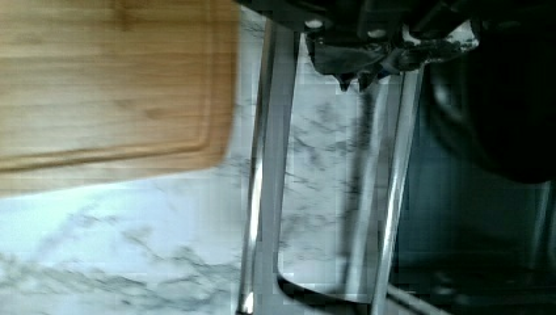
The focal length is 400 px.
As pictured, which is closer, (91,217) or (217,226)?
(91,217)

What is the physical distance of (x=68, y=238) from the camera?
28.0cm

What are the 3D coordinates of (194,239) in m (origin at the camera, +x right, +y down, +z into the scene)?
(-0.069, 0.067, 0.314)

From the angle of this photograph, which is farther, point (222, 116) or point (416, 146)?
point (416, 146)

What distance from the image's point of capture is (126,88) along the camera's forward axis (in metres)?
0.27

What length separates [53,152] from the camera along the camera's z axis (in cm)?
25.3

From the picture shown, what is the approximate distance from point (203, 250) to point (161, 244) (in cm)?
3.3

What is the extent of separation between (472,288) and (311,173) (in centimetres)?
15.4

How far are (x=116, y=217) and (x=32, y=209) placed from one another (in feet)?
0.17

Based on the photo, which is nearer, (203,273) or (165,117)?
(165,117)

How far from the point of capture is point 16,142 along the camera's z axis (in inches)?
9.66

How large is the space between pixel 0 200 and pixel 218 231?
147 mm

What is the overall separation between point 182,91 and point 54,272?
15.2 cm

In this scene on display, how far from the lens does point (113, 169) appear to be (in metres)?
0.27

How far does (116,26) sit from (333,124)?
0.19 meters

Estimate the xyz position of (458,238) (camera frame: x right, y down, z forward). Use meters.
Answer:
(0.162, 0.079, 0.378)

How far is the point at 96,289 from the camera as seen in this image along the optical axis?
29.0 cm

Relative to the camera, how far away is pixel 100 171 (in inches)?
10.43

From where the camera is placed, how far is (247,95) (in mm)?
319

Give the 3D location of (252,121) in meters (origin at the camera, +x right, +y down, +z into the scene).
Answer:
(-0.025, -0.026, 0.324)

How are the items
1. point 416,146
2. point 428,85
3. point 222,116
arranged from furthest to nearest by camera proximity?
1. point 416,146
2. point 428,85
3. point 222,116

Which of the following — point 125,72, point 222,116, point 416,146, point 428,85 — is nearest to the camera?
point 125,72

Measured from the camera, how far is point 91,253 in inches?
11.27
